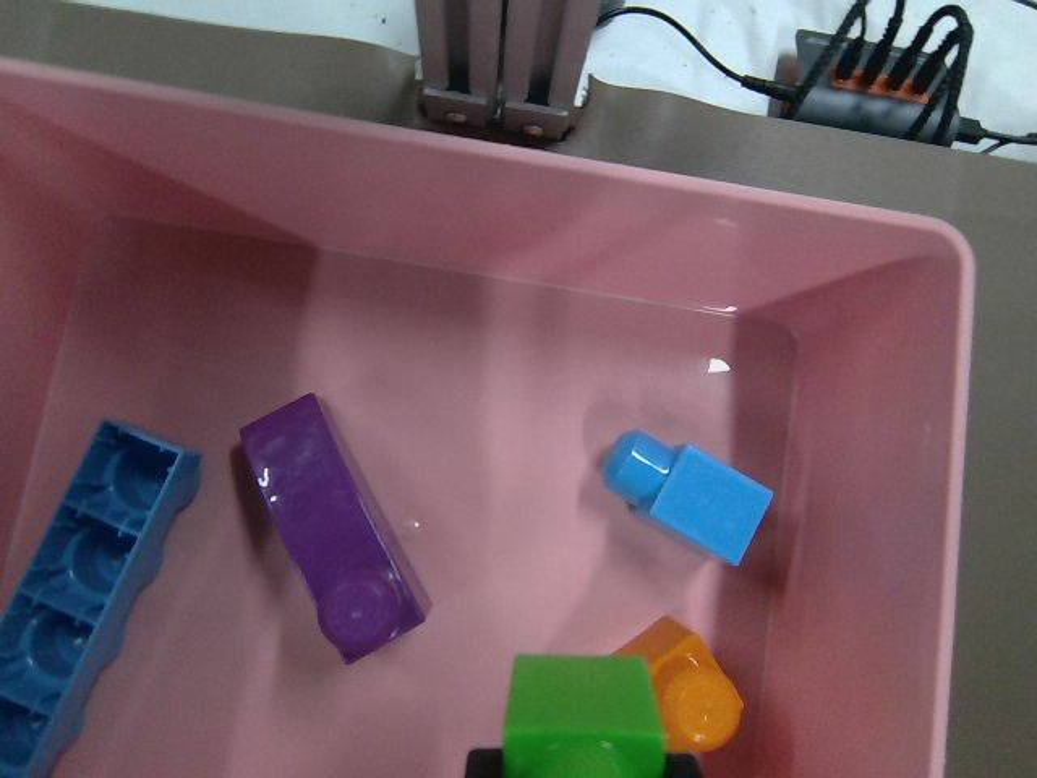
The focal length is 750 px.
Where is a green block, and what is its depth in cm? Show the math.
Pixel: (580, 720)
Opposite edges: (506, 716), (658, 716)
Apparent size = 658 - 506 = 152 px
Real size ≈ 3.0 cm
Distance = focal length × real size / apparent size = 750 × 3.0 / 152 = 14.8 cm
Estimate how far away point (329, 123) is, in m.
0.220
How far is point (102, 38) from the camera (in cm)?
32.5
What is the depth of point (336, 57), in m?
0.329
